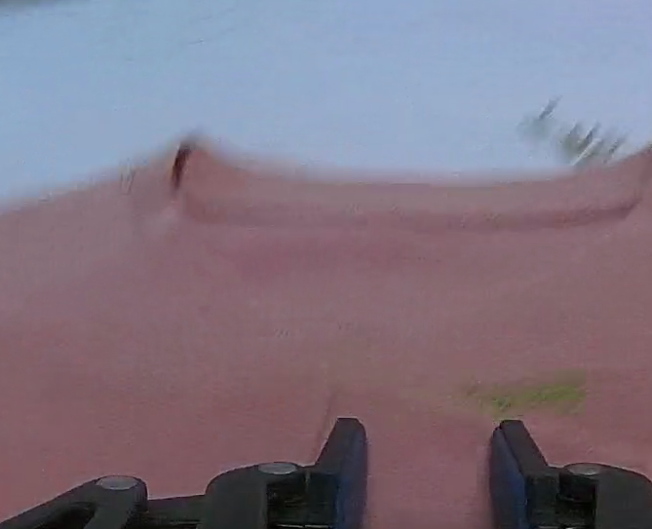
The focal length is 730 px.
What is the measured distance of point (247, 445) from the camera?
17.4cm

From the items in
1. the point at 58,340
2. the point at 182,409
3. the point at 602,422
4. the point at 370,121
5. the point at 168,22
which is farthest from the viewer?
the point at 168,22

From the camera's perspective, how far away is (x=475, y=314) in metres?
0.189

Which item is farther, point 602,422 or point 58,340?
point 58,340

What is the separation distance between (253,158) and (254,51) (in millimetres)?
88

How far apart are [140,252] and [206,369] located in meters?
0.059

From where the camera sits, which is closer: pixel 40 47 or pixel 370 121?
pixel 370 121

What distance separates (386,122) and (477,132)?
0.036 m

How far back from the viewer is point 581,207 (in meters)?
0.208

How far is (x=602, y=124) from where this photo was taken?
23.7cm

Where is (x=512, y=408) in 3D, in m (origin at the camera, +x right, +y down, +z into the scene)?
(0.044, 0.034, 0.165)

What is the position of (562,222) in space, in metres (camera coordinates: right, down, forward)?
(0.069, -0.012, 0.205)

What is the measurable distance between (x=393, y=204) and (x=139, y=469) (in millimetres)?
112

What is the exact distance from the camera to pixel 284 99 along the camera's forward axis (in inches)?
11.52

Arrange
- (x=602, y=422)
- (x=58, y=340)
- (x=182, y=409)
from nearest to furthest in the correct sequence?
(x=602, y=422), (x=182, y=409), (x=58, y=340)

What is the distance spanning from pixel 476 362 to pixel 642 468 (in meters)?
0.050

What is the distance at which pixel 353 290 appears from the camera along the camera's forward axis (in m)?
0.204

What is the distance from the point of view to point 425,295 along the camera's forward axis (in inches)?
7.78

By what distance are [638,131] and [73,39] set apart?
31.7 cm

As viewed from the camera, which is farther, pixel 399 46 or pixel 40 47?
pixel 40 47

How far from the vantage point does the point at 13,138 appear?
32.5 centimetres

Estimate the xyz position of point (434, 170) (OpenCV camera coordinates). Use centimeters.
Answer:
(3.6, -3.1, 23.9)

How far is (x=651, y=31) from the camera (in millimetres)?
272
